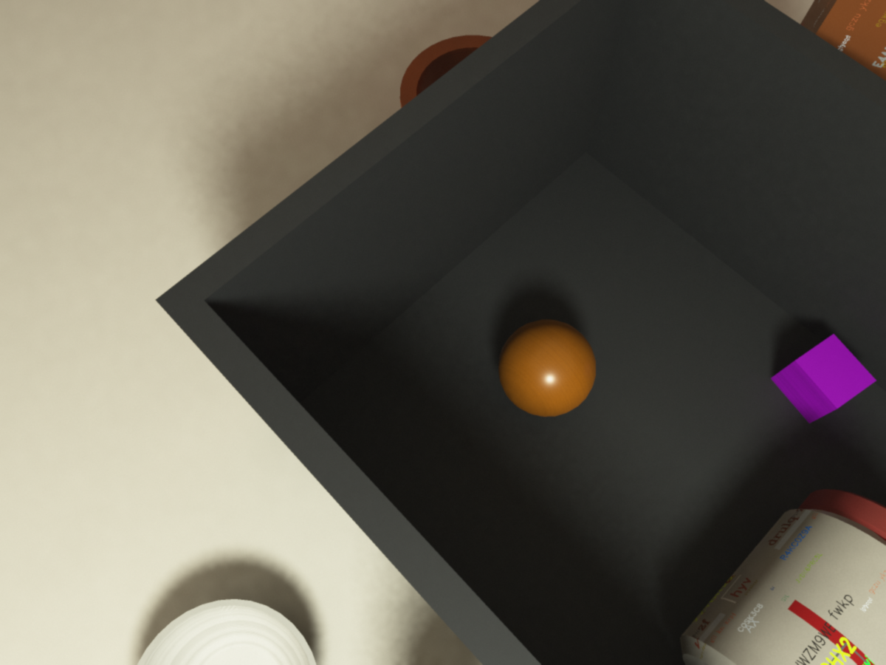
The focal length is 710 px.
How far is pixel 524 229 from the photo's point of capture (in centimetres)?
48.5

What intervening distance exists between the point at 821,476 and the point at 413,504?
242mm

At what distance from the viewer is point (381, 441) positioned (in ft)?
1.416

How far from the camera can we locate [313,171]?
1.663 feet

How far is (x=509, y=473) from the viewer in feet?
1.391

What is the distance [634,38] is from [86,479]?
1.345 feet

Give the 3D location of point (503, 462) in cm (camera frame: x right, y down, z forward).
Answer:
(3.6, 7.8, 42.6)

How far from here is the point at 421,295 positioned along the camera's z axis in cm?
46.6

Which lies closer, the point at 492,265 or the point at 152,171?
the point at 492,265

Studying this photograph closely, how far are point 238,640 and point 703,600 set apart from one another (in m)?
0.258

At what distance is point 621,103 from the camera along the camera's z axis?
0.443m

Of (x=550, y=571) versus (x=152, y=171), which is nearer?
(x=550, y=571)

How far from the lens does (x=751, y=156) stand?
1.287 feet

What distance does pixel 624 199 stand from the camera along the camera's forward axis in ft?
1.617

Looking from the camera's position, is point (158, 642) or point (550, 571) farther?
point (550, 571)

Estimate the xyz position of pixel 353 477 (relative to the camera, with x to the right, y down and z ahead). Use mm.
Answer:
(-32, 52, 257)

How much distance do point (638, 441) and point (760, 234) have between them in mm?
145
